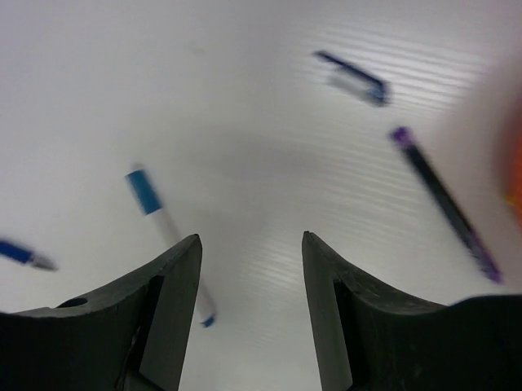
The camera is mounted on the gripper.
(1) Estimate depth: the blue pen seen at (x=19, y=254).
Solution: 25.6 centimetres.
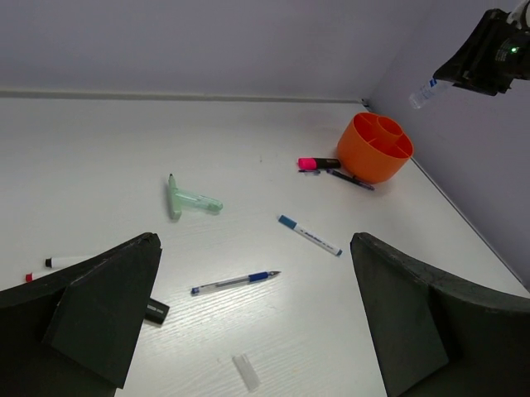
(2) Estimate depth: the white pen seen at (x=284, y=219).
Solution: 56.4 centimetres.
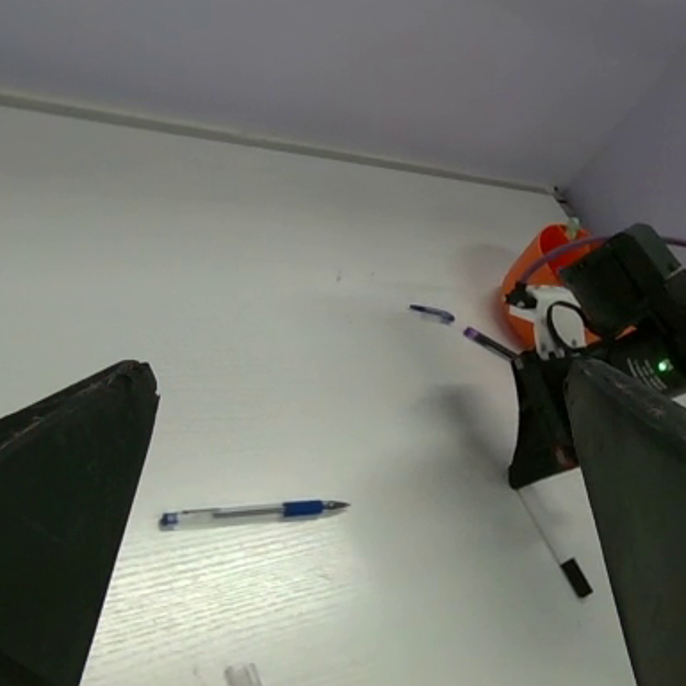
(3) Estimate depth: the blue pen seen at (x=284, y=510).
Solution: 48.6 centimetres.
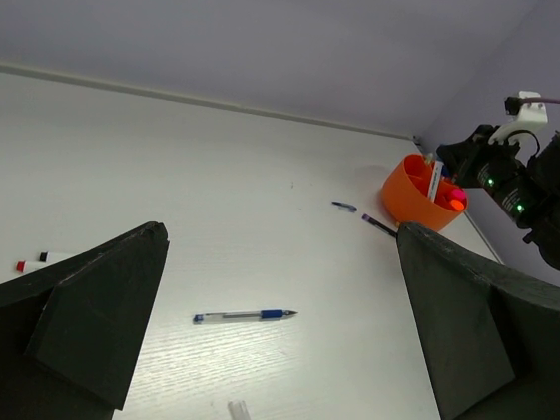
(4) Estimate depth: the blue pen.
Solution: 46.3 centimetres.
